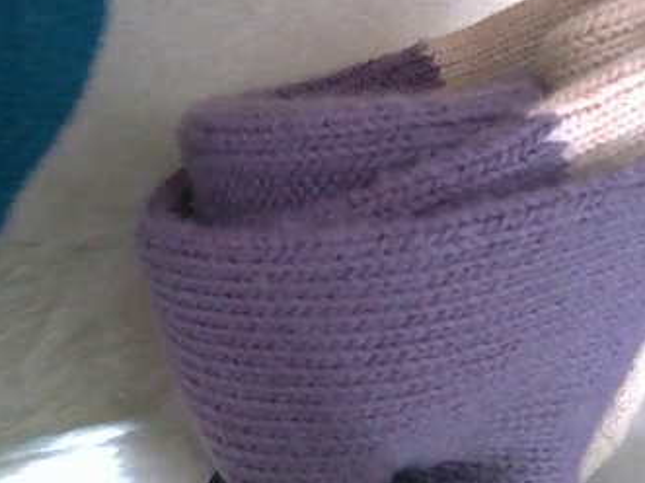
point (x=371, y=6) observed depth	11 cm
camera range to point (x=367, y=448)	8 cm
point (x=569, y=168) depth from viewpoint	8 cm
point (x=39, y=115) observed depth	7 cm
